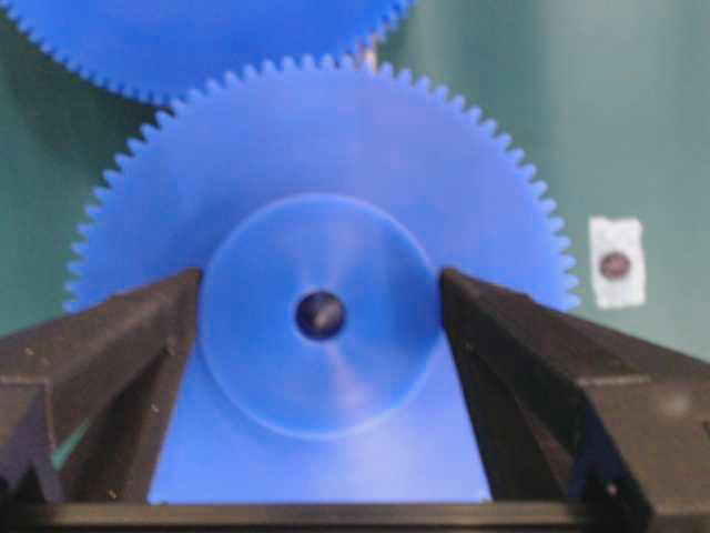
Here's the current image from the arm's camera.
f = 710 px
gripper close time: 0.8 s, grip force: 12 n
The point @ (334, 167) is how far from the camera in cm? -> 16.0
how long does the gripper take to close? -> the gripper close time is 0.8 s.
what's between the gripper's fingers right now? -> the round hub of a blue gear
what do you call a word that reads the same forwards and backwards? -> it's called a palindrome.
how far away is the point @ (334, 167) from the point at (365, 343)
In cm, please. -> 4.0
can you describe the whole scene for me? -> a blue toothed gear with a raised round hub sits between two dark gripper fingers, over a green surface. part of another blue gear shows at the top left, touching or overlapping the first one. off to the right there's a small white patch with a dark round spot on it.
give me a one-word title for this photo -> gears
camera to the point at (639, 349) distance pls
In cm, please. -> 10.7
